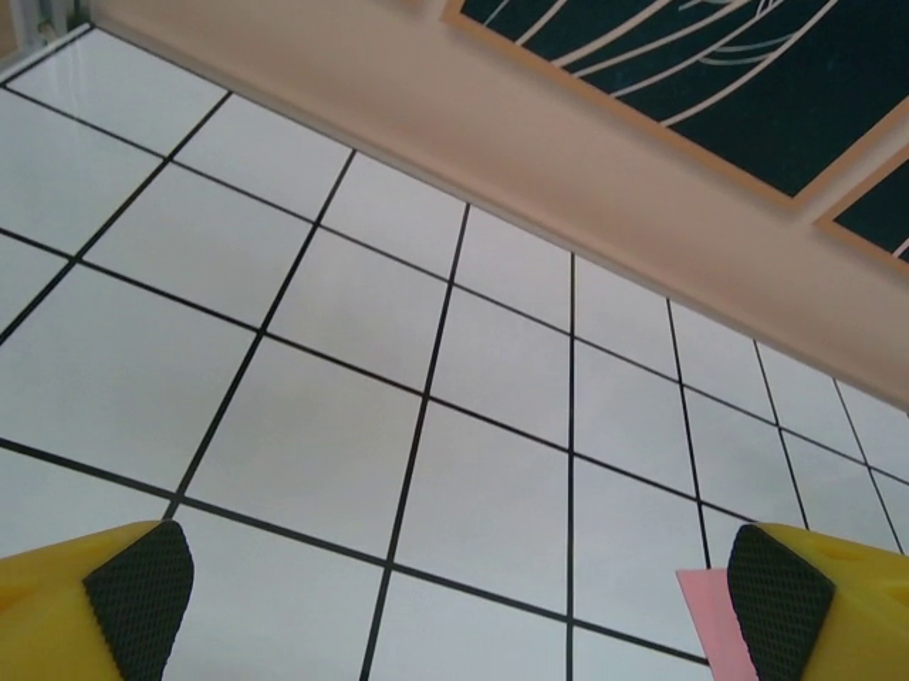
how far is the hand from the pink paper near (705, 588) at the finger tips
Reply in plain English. 0.305 meters in a straight line.
